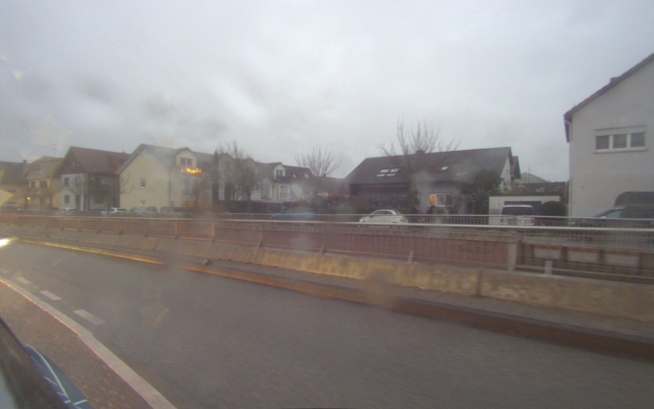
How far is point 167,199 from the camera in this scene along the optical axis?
138ft

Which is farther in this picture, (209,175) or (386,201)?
(209,175)

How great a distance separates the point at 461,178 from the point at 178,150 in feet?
114

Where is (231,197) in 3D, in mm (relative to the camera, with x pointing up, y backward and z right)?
(695, -40298, -10724)

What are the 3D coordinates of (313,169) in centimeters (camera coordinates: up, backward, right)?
(191, -1999, -52)

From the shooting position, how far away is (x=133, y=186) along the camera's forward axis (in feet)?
149

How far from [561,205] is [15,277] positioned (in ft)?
91.0

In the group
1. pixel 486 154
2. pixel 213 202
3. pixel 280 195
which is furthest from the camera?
pixel 280 195

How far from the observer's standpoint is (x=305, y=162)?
69.7 feet

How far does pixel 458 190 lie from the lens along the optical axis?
3372 cm

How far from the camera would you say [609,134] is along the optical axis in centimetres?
1905

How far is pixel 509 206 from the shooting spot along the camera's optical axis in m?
21.1

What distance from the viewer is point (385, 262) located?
50.4ft

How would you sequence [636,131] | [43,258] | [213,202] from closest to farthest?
1. [43,258]
2. [636,131]
3. [213,202]

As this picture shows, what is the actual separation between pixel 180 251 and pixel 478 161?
107 ft

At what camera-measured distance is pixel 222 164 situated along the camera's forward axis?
42.3m

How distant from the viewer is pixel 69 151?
53.1 m

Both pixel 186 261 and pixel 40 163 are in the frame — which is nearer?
pixel 186 261

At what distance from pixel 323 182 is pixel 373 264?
6.65m

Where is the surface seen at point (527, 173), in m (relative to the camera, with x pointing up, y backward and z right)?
(4.53, -53.86, 32.62)

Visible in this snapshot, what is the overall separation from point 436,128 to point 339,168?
5.90 m

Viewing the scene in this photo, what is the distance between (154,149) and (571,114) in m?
44.3

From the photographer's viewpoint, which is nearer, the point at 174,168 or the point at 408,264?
the point at 408,264
